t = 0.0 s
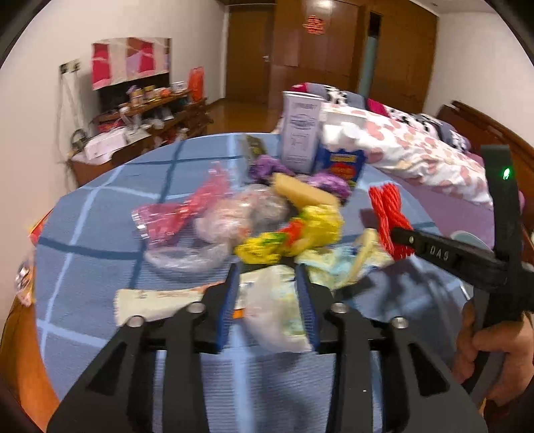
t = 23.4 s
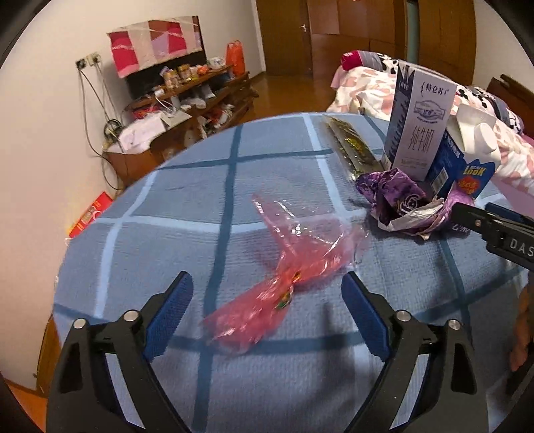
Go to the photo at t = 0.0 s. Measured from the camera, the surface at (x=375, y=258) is 0.163 m away.
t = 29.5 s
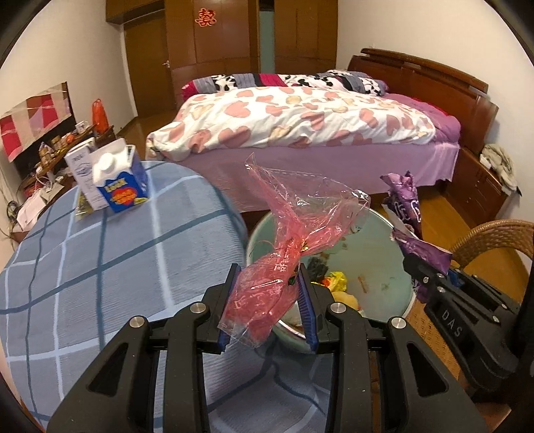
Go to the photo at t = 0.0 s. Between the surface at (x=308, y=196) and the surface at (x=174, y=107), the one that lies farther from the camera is the surface at (x=174, y=107).
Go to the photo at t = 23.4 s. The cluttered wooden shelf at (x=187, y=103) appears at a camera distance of 1.086 m.
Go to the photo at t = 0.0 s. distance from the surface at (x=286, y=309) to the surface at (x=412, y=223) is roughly 0.241 m
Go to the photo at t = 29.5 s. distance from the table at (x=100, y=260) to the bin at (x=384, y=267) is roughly 0.429 m
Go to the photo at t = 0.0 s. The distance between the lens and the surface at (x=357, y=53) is 2.079 m.
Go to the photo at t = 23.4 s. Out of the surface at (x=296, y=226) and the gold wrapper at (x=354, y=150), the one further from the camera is the gold wrapper at (x=354, y=150).
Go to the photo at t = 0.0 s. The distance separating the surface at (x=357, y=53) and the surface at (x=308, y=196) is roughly 3.307 m.
